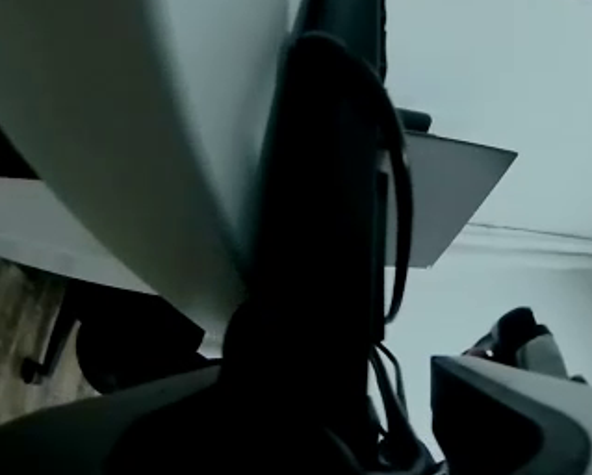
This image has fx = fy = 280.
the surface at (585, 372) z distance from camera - 102.5 cm
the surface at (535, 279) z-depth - 133.2 cm
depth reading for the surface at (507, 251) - 132.0 cm
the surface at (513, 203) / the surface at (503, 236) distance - 21.9 cm
